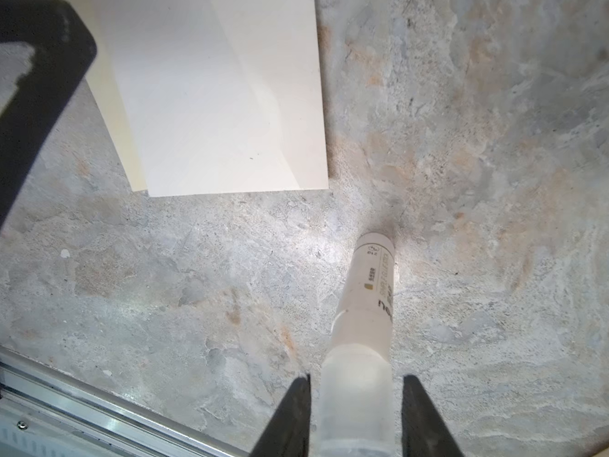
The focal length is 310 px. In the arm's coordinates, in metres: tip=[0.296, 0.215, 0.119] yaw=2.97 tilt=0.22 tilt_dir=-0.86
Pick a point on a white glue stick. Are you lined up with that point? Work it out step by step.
White glue stick: at (366, 304)
Going straight down, the gripper lands at: (349, 378)
Error right in the image ~ 0.002 m
Error up in the image ~ 0.006 m
Image right, in the arm's axes = (cos(yaw), sin(yaw)) = (cos(2.97), sin(2.97)) = (-0.985, 0.171)
Image up, in the arm's axes = (-sin(yaw), cos(yaw)) = (-0.171, -0.985)
Move = error right * image right + error up * image up = 0.002 * (-0.985, 0.171) + 0.006 * (-0.171, -0.985) = (-0.003, -0.006) m
Target = tip + move = (0.296, 0.215) + (-0.003, -0.006) = (0.293, 0.209) m
Length of the move = sqrt((-0.003)**2 + (-0.006)**2) = 0.007 m
Lined up (within 0.02 m)? 0.007 < 0.02, so yes
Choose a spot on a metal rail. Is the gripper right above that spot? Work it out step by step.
Metal rail: at (68, 403)
Going straight down, the gripper lands at: (349, 378)
Error right in the image ~ -0.291 m
Error up in the image ~ -0.173 m
Image right, in the arm's axes = (cos(yaw), sin(yaw)) = (cos(2.97), sin(2.97)) = (-0.985, 0.171)
Image up, in the arm's axes = (-sin(yaw), cos(yaw)) = (-0.171, -0.985)
Move = error right * image right + error up * image up = -0.291 * (-0.985, 0.171) + (-0.173) * (-0.171, -0.985) = (0.316, 0.121) m
Target = tip + move = (0.296, 0.215) + (0.316, 0.121) = (0.612, 0.336) m
Length of the move = sqrt(0.316**2 + 0.121**2) = 0.338 m
Lined up (within 0.02 m)? 0.338 >= 0.02, so no
